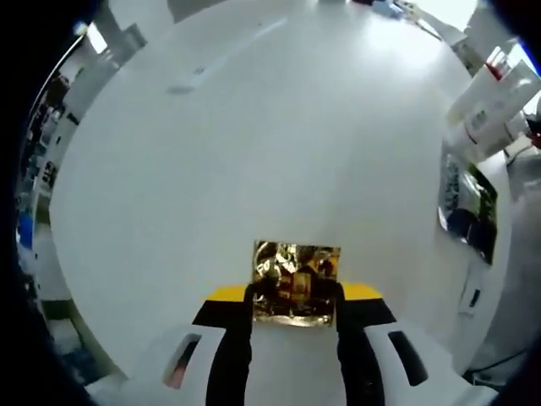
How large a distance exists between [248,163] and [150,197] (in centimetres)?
10.8

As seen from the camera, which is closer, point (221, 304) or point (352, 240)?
point (221, 304)

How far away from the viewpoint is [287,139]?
0.481ft

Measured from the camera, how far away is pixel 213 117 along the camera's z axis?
0.156 metres

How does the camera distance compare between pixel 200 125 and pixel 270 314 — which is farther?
pixel 200 125

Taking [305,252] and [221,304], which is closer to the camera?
[221,304]

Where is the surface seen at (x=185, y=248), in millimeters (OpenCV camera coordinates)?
(-84, 33, 129)

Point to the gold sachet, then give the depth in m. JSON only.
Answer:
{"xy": [296, 283], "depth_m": 0.117}

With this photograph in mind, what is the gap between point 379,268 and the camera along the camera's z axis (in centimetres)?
12.2

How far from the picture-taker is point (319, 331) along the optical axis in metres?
0.113

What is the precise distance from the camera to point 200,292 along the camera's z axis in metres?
0.121

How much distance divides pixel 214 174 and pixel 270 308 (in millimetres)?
115

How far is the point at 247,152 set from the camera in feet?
0.476

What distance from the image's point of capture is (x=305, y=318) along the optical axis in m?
0.110

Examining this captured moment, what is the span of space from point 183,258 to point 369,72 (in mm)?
303

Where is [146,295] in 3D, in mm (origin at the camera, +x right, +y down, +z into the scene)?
(-137, 86, 118)

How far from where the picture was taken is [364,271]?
122 mm

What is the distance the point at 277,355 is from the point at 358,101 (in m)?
0.252
